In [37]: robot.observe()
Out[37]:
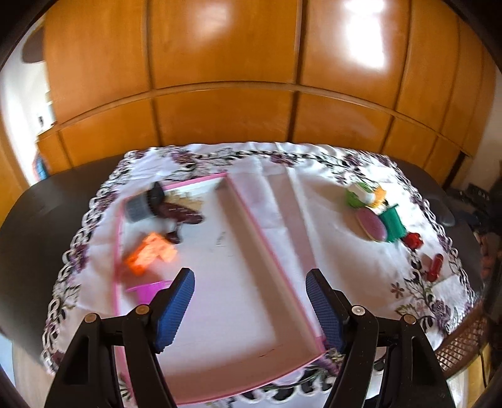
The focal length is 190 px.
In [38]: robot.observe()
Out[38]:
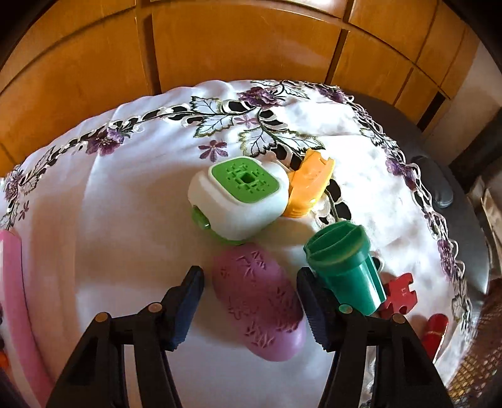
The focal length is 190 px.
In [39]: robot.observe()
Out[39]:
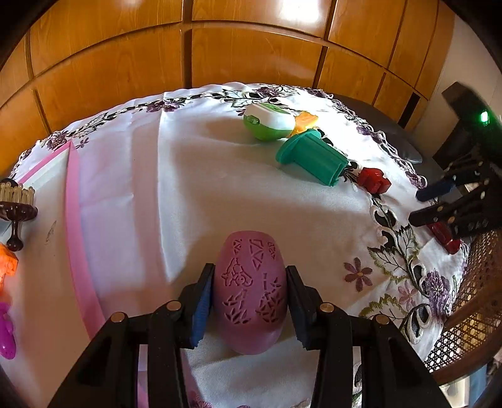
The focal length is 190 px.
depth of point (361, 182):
8 inches.
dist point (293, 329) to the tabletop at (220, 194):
5 inches.
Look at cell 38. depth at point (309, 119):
9 inches.
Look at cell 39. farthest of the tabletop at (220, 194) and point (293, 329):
The tabletop at (220, 194).
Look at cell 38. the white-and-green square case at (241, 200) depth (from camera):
4 inches.
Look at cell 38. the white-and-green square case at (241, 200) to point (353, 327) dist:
3 inches.
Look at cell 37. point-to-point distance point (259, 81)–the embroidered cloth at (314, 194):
13 inches.
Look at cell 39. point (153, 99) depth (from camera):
11 inches.
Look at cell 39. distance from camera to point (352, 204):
7 inches.
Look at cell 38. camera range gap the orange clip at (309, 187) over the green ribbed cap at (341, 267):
2 inches.
